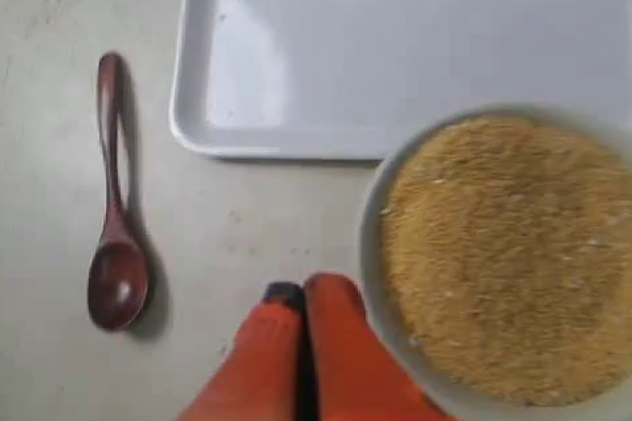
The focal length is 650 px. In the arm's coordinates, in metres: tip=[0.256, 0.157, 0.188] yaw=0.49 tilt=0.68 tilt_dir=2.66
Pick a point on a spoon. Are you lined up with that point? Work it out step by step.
Spoon: at (118, 211)
Spot straight below the gripper: (453, 310)
Error right in the image ≈ -0.199 m
Error up in the image ≈ 0.047 m
Image right, in the arm's axes = (cos(yaw), sin(yaw)) = (cos(0.49), sin(0.49)) = (0.882, 0.471)
Image up, in the arm's axes = (-sin(yaw), cos(yaw)) = (-0.471, 0.882)
Move = error right × image right + error up × image up = -0.199 × (0.882, 0.471) + 0.047 × (-0.471, 0.882) = (-0.198, -0.052) m
Target = tip + move = (0.256, 0.157) + (-0.198, -0.052) = (0.058, 0.105) m
Distance to move = √((-0.198)² + (-0.052)²) = 0.205 m
Lined up (within 0.02 m)? 0.205 ≥ 0.02, so no
